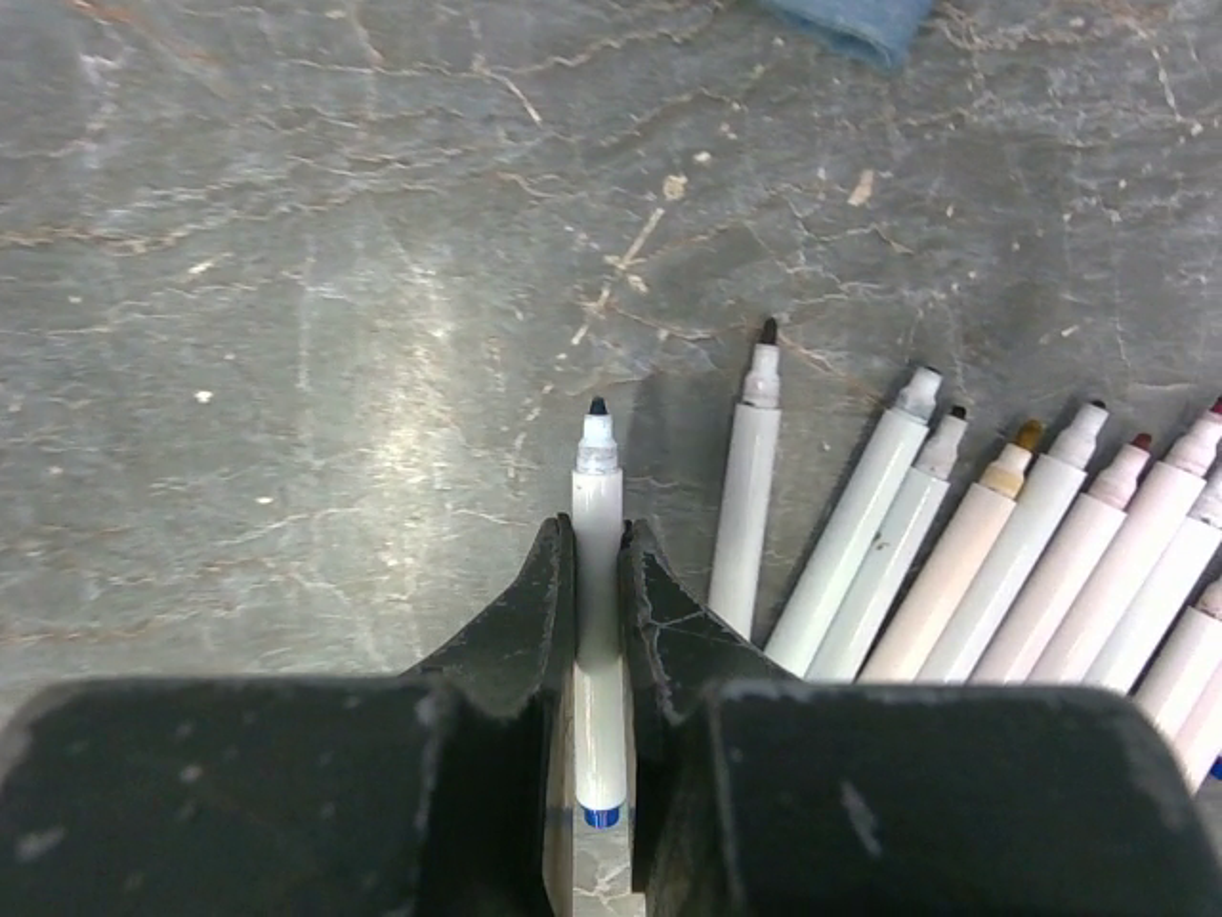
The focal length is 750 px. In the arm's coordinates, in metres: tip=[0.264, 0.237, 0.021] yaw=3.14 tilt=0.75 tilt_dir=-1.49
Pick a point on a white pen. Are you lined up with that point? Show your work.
White pen: at (871, 488)
Where the gripper would land, going straight down: (605, 531)
Gap right in the image: about 0.055 m
Gap up in the image: about 0.011 m
Image right, in the arm's axes = (cos(yaw), sin(yaw)) = (cos(3.14), sin(3.14)) = (-1.000, 0.002)
Image up, in the arm's axes = (-sin(yaw), cos(yaw)) = (-0.002, -1.000)
Move = gap right * image right + gap up * image up = 0.055 * (-1.000, 0.002) + 0.011 * (-0.002, -1.000) = (-0.055, -0.011) m
New position = tip + move = (0.264, 0.237) + (-0.055, -0.011) = (0.209, 0.226) m
Distance to move = sqrt((-0.055)^2 + (-0.011)^2) = 0.056 m
Lined up (within 0.02 m)? 0.056 >= 0.02, so no
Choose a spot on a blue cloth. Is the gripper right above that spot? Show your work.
Blue cloth: at (867, 29)
Where the gripper would land, going straight down: (605, 531)
Gap right in the image: about 0.044 m
Gap up in the image: about 0.090 m
Image right, in the arm's axes = (cos(yaw), sin(yaw)) = (cos(3.14), sin(3.14)) = (-1.000, 0.002)
Image up, in the arm's axes = (-sin(yaw), cos(yaw)) = (-0.002, -1.000)
Move = gap right * image right + gap up * image up = 0.044 * (-1.000, 0.002) + 0.090 * (-0.002, -1.000) = (-0.044, -0.090) m
New position = tip + move = (0.264, 0.237) + (-0.044, -0.090) = (0.220, 0.147) m
Distance to move = sqrt((-0.044)^2 + (-0.090)^2) = 0.100 m
Lined up (within 0.02 m)? 0.100 >= 0.02, so no
